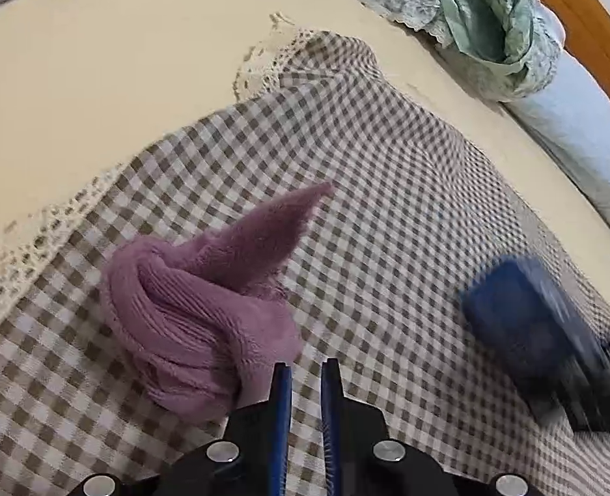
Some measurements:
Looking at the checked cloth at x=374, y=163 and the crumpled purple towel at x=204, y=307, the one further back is the checked cloth.
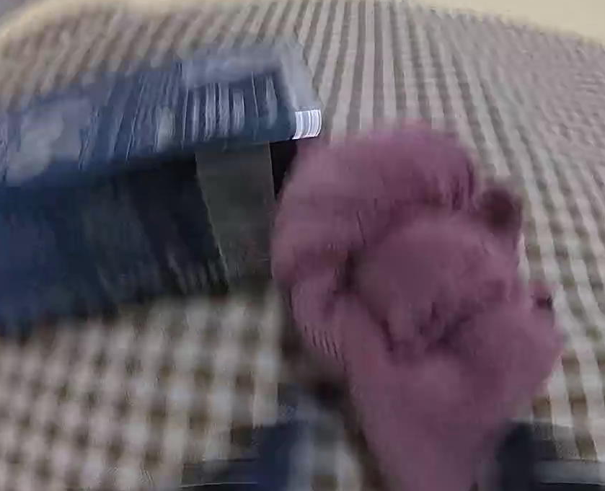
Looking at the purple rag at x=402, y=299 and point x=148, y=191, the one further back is point x=148, y=191.
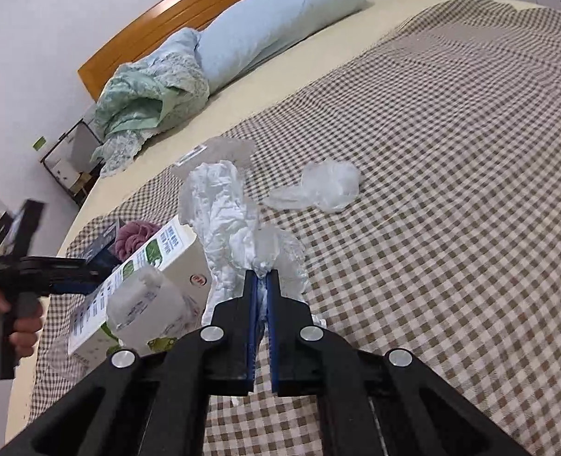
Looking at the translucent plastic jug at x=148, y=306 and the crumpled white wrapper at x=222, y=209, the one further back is the translucent plastic jug.
